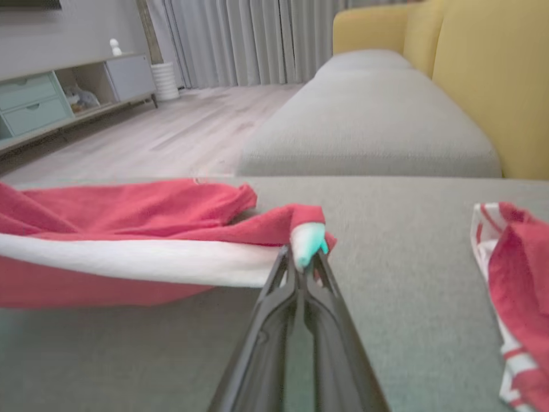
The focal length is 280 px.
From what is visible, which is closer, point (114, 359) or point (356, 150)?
point (114, 359)

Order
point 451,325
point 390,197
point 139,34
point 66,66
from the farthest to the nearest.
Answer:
1. point 139,34
2. point 66,66
3. point 390,197
4. point 451,325

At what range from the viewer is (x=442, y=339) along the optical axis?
15.9cm

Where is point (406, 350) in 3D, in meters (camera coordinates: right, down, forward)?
(0.079, 0.087, 0.157)

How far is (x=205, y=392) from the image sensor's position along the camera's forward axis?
0.154m

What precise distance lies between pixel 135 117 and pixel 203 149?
139.6 centimetres

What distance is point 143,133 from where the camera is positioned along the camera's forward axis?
7.196 ft

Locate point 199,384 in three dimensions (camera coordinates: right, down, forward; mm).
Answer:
(-44, 104, 159)

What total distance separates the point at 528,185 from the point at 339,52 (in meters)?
2.706

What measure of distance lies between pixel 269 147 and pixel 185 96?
3.194 meters

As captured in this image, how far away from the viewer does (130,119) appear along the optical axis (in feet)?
8.720

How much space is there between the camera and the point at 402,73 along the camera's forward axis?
1.172 meters

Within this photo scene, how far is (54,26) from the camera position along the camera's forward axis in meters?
2.301

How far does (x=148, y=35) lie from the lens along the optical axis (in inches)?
119.87

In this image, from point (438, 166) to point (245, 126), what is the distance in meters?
1.695

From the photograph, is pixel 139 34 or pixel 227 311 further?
pixel 139 34

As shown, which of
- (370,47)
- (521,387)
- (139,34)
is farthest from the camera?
(139,34)

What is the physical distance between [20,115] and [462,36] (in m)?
2.331

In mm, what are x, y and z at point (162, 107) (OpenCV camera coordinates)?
(-1096, -962, 2947)

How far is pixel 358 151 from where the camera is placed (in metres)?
0.555

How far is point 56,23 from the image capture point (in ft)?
7.604

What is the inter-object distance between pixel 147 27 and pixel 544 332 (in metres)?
3.694
